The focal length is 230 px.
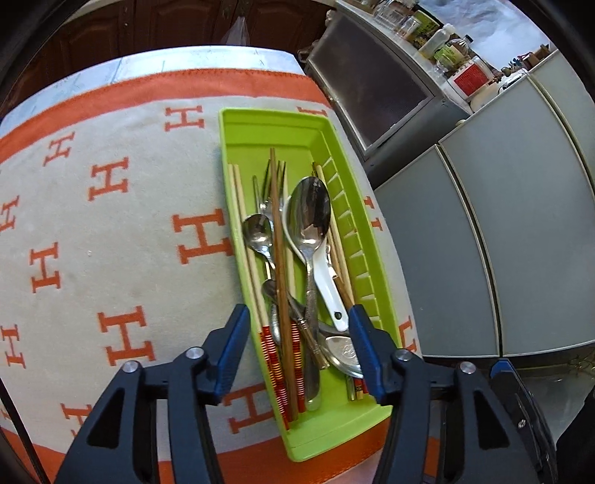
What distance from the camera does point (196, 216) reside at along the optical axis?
185 mm

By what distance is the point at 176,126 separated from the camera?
199 mm

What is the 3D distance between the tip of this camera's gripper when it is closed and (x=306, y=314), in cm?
5.7

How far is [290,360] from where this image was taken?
0.174 m

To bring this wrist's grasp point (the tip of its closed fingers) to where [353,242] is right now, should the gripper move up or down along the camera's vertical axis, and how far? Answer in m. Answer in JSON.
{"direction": "up", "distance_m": 0.044}

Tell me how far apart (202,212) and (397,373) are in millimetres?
187

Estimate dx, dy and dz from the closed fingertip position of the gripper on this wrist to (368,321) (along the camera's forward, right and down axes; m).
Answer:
(-0.031, 0.034, -0.003)

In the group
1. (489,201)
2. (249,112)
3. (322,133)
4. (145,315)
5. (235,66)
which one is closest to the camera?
(145,315)

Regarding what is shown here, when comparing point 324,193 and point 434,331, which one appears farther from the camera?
point 434,331

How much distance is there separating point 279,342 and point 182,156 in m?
0.197

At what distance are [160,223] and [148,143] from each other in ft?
0.317

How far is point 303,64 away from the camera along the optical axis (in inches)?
30.51

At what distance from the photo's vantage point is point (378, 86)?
509 mm

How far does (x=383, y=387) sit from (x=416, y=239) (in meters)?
0.592

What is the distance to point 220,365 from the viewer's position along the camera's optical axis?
7.2cm

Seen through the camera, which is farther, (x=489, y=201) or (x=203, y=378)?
(x=489, y=201)

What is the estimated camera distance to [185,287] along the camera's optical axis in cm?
16.7

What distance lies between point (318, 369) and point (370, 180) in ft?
2.269

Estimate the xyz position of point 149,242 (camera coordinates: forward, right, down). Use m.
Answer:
(0.164, -0.123, -0.009)

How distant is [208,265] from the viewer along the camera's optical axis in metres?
0.179

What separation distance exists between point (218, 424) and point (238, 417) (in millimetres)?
19

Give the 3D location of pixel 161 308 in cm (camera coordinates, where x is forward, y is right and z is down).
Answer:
(15.5, -10.6, 4.4)

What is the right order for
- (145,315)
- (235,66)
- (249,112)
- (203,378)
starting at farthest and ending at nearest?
1. (235,66)
2. (249,112)
3. (145,315)
4. (203,378)

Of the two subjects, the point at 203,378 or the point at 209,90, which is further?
the point at 209,90

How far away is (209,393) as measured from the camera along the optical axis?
6.3 cm

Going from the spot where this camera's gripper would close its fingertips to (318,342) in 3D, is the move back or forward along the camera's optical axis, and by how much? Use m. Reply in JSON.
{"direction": "forward", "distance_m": 0.052}

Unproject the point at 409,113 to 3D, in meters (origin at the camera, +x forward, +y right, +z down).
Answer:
(0.453, 0.290, -0.356)
